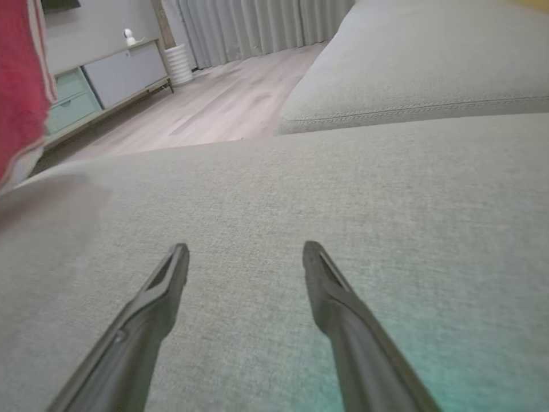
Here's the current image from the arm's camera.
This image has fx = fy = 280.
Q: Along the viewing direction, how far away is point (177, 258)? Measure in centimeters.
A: It's 9.5 cm away.
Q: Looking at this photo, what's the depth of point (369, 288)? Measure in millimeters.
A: I'd say 130 mm.
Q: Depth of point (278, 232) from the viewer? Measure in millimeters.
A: It's about 172 mm away.
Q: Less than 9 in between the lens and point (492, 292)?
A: yes
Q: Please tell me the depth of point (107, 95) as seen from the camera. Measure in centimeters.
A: 210.0 cm or so.
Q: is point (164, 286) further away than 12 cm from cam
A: no
